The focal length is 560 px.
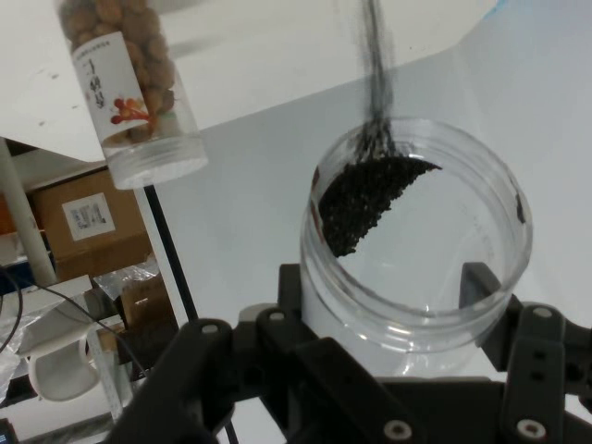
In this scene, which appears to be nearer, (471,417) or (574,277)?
(471,417)

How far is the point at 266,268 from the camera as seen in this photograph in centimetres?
103.8

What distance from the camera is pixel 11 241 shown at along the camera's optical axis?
1257 millimetres

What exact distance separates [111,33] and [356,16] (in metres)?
0.30

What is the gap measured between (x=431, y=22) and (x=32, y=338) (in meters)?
2.10

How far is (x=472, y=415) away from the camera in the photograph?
0.11 meters

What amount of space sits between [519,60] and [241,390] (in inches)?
37.06

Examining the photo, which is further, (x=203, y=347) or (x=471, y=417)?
(x=203, y=347)

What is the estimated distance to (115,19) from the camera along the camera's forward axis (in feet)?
1.16

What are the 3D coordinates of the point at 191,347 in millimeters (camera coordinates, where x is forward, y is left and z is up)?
(129, 24, -29)

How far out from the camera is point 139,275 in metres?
1.48

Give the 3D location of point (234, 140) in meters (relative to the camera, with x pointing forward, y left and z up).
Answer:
(1.015, 0.113, 0.148)

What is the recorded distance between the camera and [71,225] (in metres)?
1.37

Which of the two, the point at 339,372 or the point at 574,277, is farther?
the point at 574,277

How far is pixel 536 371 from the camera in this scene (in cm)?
11.3

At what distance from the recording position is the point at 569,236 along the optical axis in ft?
3.26

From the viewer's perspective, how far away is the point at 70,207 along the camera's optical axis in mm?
1368

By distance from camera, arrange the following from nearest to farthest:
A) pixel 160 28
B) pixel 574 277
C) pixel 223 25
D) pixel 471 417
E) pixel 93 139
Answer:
pixel 471 417 < pixel 160 28 < pixel 223 25 < pixel 93 139 < pixel 574 277

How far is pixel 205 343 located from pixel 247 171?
90.0 centimetres

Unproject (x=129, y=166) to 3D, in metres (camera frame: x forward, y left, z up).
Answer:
(0.352, 0.105, 0.034)

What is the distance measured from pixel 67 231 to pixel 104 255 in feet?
0.35

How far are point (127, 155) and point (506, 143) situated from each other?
0.81 m

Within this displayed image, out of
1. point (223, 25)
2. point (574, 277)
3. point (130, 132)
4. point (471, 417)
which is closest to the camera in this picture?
point (471, 417)
